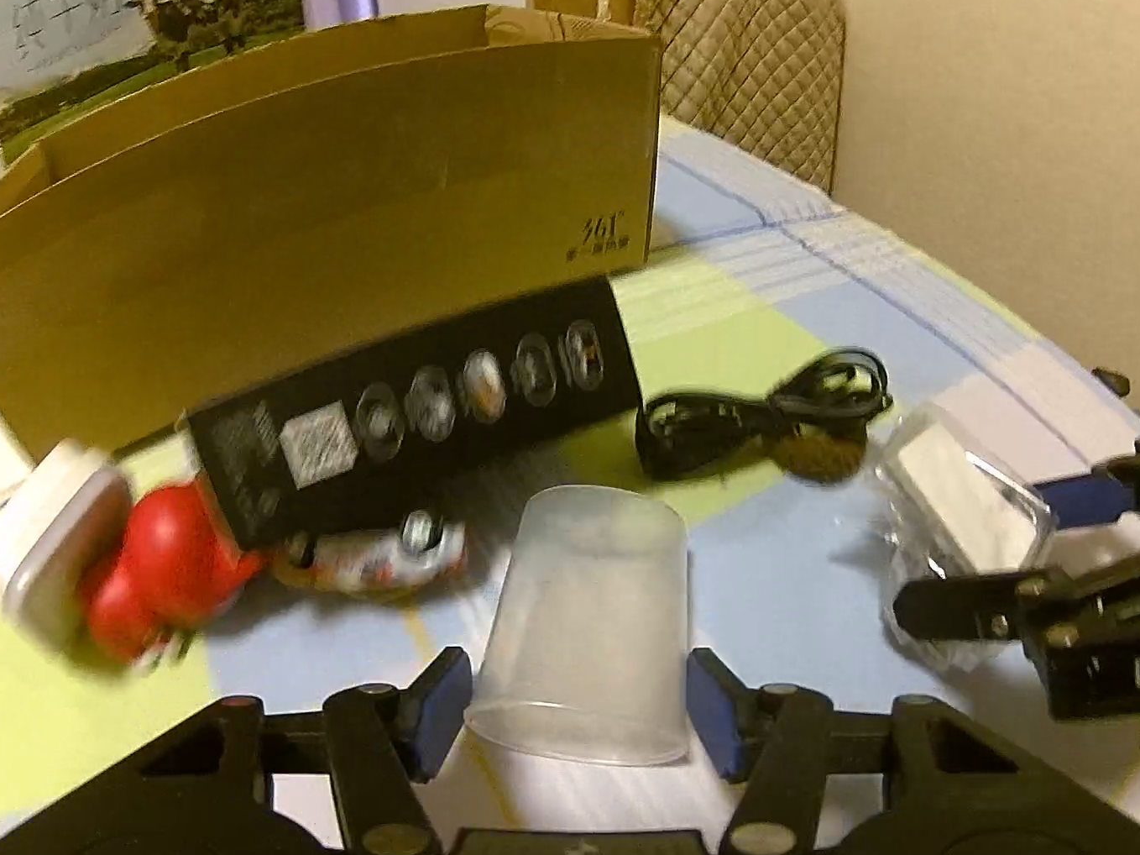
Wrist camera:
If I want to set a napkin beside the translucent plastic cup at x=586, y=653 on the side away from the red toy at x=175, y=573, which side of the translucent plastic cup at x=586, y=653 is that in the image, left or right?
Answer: Right
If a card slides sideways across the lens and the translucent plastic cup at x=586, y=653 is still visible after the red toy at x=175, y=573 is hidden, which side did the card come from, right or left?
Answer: Left
